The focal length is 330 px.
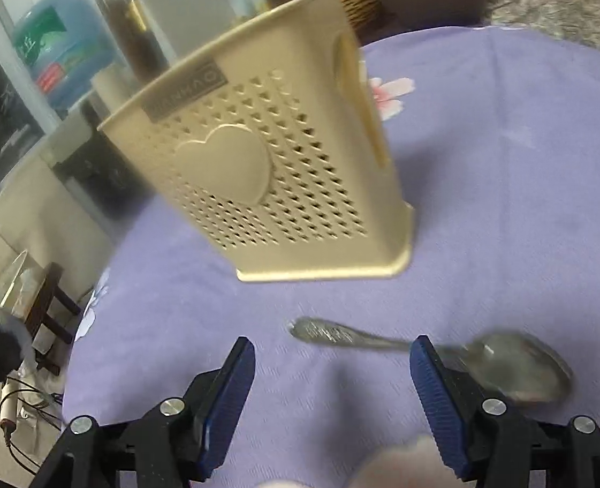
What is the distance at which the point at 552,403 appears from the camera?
0.329ft

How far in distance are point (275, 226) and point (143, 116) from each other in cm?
9.6

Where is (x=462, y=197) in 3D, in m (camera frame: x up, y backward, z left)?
(0.033, -0.204, -0.110)

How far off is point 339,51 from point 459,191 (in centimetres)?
13.7

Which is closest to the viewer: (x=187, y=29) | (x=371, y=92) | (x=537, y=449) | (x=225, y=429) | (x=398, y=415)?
(x=537, y=449)

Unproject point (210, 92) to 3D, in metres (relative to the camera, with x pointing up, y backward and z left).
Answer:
(0.063, -0.125, 0.039)

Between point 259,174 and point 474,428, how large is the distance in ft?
0.45

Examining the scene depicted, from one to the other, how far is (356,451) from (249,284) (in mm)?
147

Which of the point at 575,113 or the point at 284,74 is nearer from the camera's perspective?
the point at 284,74

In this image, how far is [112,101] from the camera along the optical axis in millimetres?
752

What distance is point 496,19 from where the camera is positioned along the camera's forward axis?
0.48 metres

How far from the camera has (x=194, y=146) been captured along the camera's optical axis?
0.15 m

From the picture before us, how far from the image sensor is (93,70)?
2.534 feet

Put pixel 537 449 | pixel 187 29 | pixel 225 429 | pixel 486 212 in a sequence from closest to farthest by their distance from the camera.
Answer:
pixel 537 449, pixel 225 429, pixel 486 212, pixel 187 29

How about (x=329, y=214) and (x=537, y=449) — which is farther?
(x=329, y=214)

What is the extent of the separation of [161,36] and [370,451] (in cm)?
106.9

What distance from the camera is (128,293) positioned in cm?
33.0

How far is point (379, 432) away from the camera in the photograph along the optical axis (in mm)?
134

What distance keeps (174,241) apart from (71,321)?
1.670ft

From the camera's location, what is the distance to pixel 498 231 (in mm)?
172

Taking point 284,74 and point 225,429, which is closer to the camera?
point 225,429

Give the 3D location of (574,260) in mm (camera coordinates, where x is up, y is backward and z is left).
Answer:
(-7, -134, -150)

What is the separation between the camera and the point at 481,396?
75 millimetres
